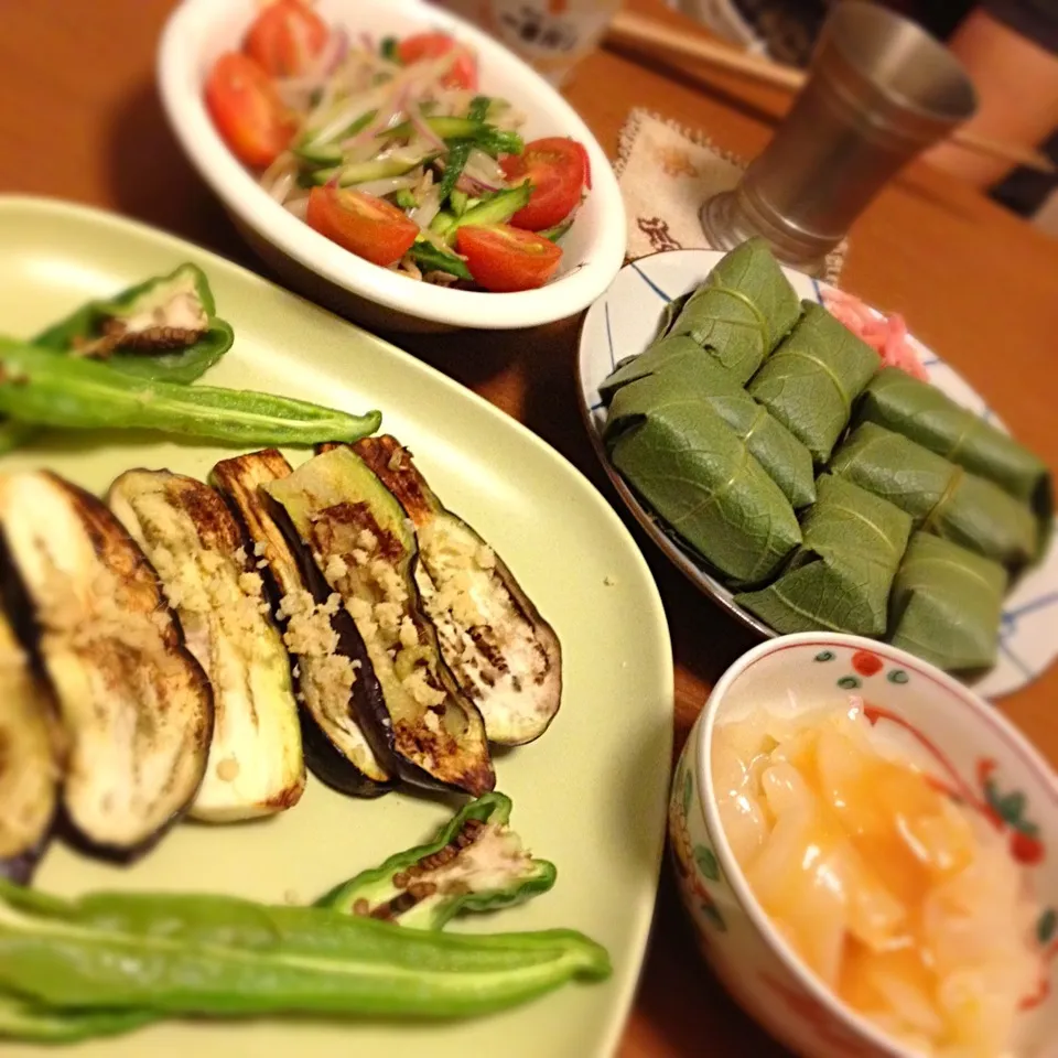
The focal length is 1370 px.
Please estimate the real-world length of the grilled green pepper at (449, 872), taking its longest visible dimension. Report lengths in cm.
Roughly 5.8 cm.
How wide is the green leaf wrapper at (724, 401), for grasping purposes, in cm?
That'd be about 4.6 cm.
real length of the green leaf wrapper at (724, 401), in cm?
Around 7.1 cm long.
